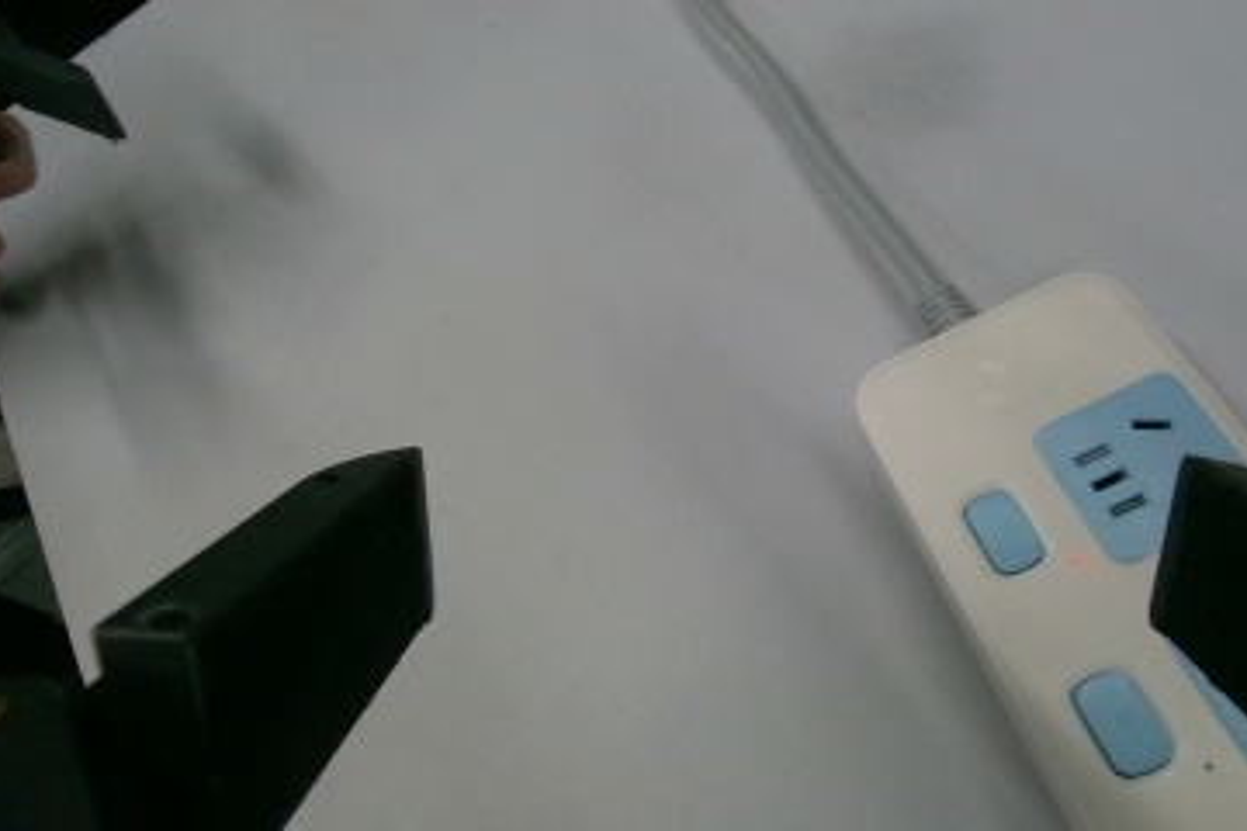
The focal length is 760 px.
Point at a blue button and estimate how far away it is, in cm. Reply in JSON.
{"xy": [1110, 701], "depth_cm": 14.2}
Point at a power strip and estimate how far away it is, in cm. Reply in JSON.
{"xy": [1037, 417], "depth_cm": 16.8}
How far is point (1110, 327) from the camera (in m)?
0.17
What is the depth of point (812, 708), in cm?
18.5
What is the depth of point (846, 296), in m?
0.23
